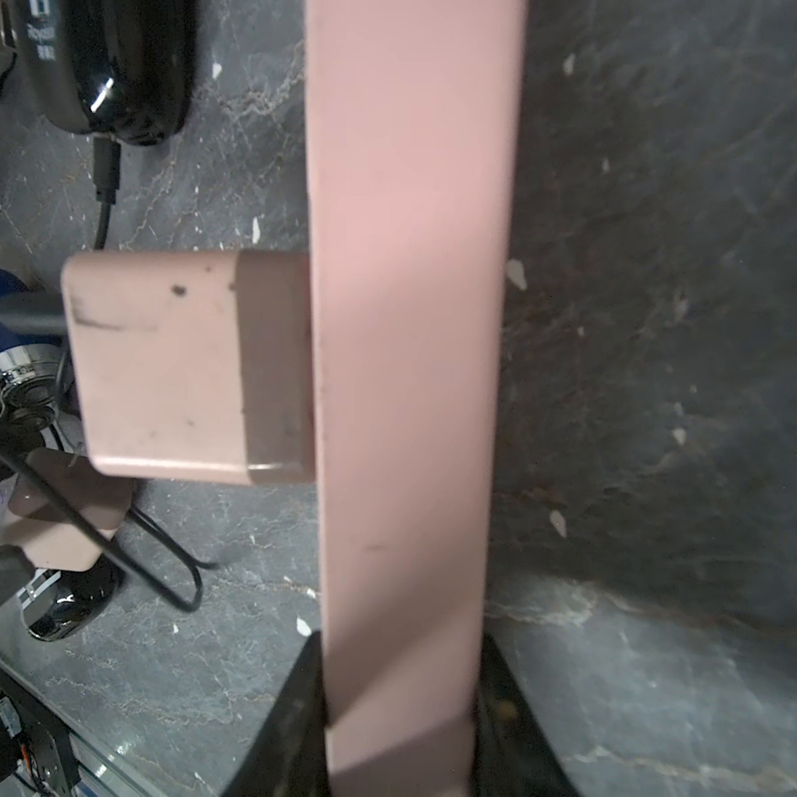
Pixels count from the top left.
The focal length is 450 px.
Query: Is the fingertip distance to the pink power strip near (x=408, y=277) shorter than 100 millimetres?
Result: yes
